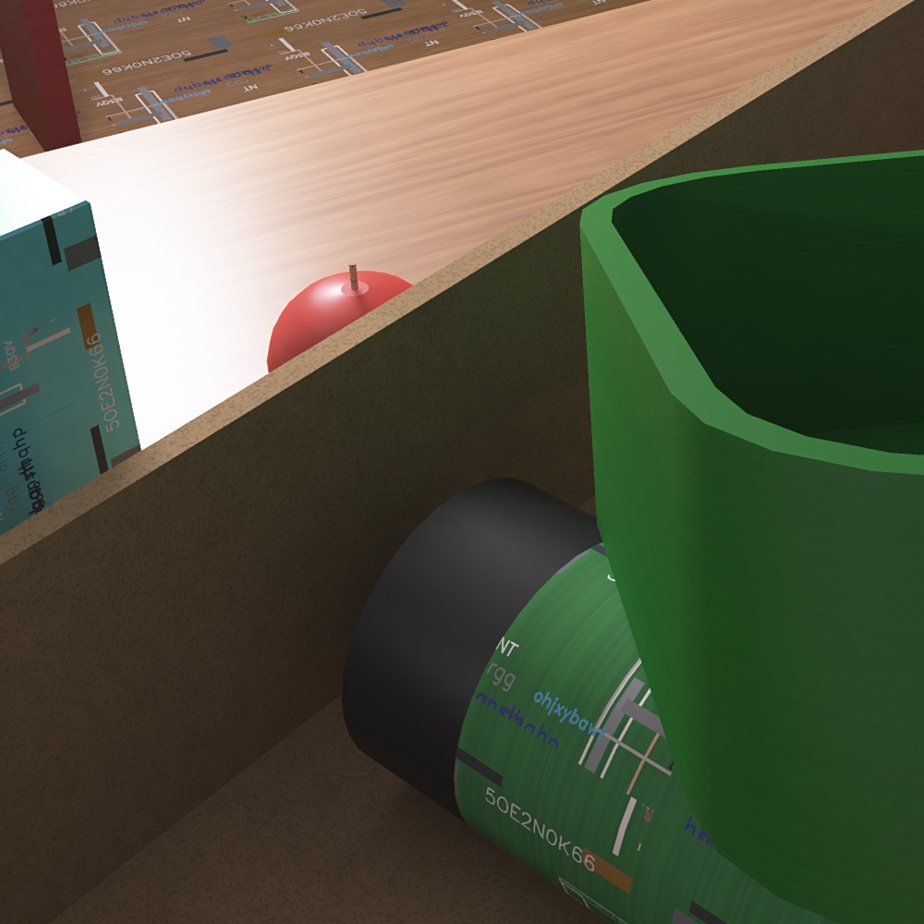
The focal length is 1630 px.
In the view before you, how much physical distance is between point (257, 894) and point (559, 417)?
0.18 meters

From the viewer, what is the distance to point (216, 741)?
457 mm

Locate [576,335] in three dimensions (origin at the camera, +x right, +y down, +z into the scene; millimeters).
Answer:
(36, -40, 514)

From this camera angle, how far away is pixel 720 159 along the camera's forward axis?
1.766ft

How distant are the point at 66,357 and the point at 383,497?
0.10 metres

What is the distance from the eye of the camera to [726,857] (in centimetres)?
28.4

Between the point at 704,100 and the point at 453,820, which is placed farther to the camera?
the point at 704,100

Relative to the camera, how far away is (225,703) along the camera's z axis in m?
0.45

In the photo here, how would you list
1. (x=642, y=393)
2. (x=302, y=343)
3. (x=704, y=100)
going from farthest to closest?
(x=704, y=100) > (x=302, y=343) > (x=642, y=393)

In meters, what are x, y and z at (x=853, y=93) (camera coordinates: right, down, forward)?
(0.142, -0.134, 0.591)

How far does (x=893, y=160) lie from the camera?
17.39 inches

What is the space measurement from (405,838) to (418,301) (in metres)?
0.15

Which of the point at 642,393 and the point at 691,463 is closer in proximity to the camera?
the point at 691,463

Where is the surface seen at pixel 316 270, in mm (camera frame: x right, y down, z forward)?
(-62, -82, 697)

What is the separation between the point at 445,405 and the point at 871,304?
4.90 inches

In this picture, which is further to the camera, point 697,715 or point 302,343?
point 302,343

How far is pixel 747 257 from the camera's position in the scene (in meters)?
0.45

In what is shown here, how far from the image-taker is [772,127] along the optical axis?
1.826ft

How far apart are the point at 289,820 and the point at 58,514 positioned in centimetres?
12.4

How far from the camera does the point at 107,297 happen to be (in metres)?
0.41

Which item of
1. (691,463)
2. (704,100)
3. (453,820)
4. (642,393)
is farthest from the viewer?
(704,100)

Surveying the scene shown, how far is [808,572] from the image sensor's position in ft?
0.81

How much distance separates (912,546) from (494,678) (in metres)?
0.17
